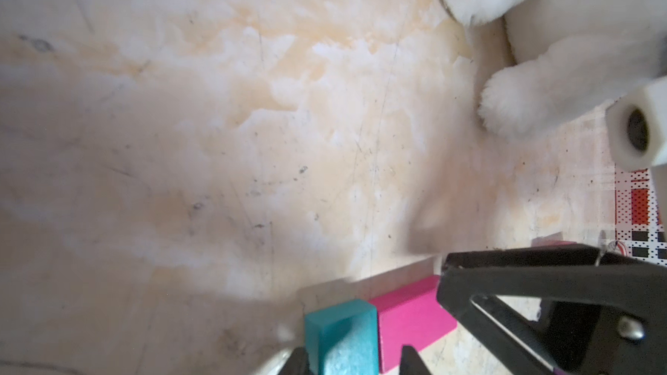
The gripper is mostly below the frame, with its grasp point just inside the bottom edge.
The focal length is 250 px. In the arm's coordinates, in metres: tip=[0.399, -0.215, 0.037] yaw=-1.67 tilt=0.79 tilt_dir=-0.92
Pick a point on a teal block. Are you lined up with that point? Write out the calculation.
Teal block: at (340, 345)
Going straight down, the gripper lands at: (339, 351)
Error right in the picture ≈ 0.000 m
Error up in the picture ≈ 0.002 m
Picture right, in the arm's axes = (cos(yaw), sin(yaw)) = (cos(-1.67), sin(-1.67)) = (-0.099, -0.995)
Picture up, in the arm's axes = (-sin(yaw), cos(yaw)) = (0.995, -0.099)
Move = error right × picture right + error up × picture up = 0.000 × (-0.099, -0.995) + 0.002 × (0.995, -0.099) = (0.002, 0.000) m
Goal = tip + move = (0.399, -0.215) + (0.002, 0.000) = (0.401, -0.215) m
Distance to move = √(0.002² + 0.000²) = 0.002 m
Lined up (within 0.02 m)? 0.002 < 0.02, so yes
